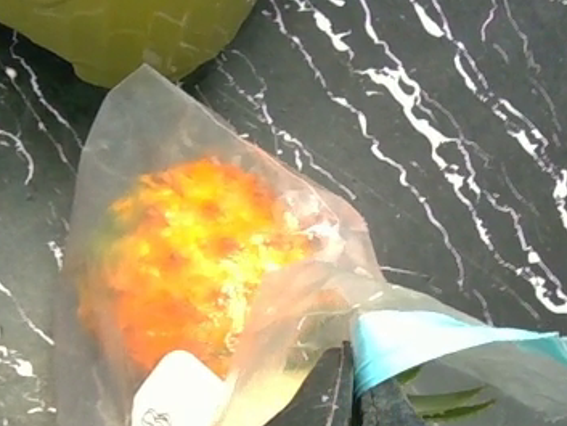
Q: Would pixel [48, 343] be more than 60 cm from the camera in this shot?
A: No.
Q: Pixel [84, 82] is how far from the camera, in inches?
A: 14.7 in.
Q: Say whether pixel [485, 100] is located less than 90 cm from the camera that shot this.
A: Yes.
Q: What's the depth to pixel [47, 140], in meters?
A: 0.358 m.
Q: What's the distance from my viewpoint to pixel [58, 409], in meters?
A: 0.316 m.
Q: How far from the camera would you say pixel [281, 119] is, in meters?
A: 0.401 m.
